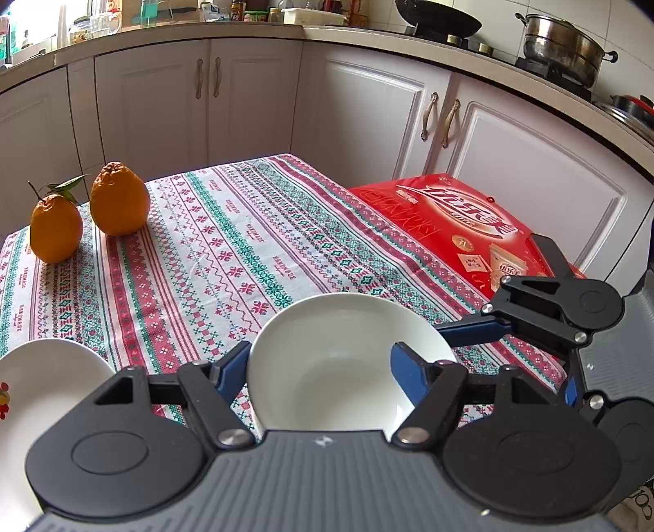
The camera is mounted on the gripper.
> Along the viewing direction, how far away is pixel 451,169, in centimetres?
around 74.5 cm
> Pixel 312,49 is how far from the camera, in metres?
around 0.897 m
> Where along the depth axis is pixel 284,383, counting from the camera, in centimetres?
around 15.2 cm
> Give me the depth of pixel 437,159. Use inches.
around 30.2 in
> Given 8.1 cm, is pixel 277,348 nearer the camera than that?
no
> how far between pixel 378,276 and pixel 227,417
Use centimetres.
around 28.4 cm
